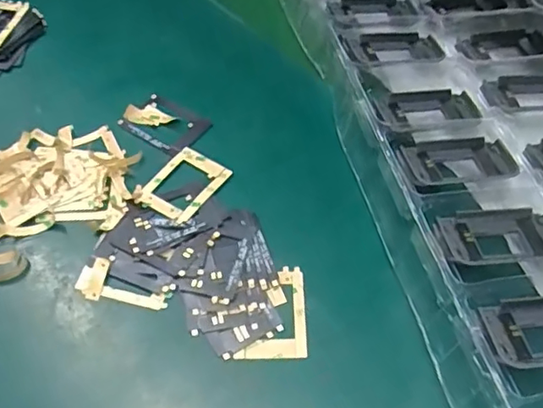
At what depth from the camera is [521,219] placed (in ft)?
1.14

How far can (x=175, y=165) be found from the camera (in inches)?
14.95

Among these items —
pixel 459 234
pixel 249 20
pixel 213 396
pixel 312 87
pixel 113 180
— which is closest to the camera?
pixel 213 396

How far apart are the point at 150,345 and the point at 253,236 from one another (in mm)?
87

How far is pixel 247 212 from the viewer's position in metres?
0.36

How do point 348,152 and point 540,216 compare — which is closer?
point 540,216

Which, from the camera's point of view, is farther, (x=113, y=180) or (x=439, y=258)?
(x=113, y=180)

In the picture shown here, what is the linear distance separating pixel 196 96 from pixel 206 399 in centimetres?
22.3

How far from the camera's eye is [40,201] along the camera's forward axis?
1.166 feet

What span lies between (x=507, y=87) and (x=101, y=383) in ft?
1.15

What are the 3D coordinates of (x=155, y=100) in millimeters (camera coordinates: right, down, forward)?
(-85, -75, 413)

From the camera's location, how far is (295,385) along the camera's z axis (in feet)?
0.97

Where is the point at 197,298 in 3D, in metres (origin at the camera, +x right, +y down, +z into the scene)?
(-0.042, 0.053, 0.321)

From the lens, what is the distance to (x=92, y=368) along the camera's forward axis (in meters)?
0.30

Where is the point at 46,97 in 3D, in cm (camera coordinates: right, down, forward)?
(-16.6, -7.8, 41.9)

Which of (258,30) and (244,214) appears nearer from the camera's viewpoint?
(244,214)

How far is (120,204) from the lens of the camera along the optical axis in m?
0.36

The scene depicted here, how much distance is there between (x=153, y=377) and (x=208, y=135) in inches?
6.76

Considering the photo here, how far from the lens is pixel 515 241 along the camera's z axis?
13.54 inches

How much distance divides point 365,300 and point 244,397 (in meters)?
0.09

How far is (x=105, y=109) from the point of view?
0.42 m

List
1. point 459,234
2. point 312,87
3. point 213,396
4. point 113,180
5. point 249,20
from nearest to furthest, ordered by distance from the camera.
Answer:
point 213,396 < point 459,234 < point 113,180 < point 312,87 < point 249,20

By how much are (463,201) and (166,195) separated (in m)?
0.18
